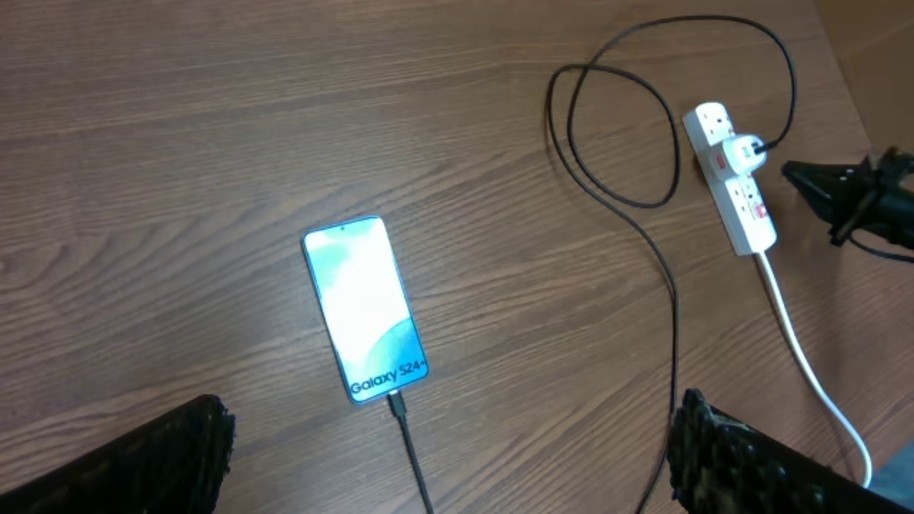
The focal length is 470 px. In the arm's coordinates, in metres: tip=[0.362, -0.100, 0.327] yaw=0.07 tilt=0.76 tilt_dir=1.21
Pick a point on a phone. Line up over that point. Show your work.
Phone: at (360, 287)
Going straight down, the gripper lands at: (314, 375)
Error right in the image ≈ 0.034 m
Error up in the image ≈ 0.077 m
Image right, in the arm's axes = (cos(yaw), sin(yaw)) = (cos(0.07), sin(0.07)) = (0.998, 0.070)
Image up, in the arm's axes = (-sin(yaw), cos(yaw)) = (-0.070, 0.998)
Move = error right × image right + error up × image up = 0.034 × (0.998, 0.070) + 0.077 × (-0.070, 0.998) = (0.029, 0.079) m
Goal = tip + move = (0.362, -0.100) + (0.029, 0.079) = (0.391, -0.021) m
Distance to move = √(0.029² + 0.079²) = 0.084 m
Lined up already (within 0.02 m)? 0.084 ≥ 0.02, so no
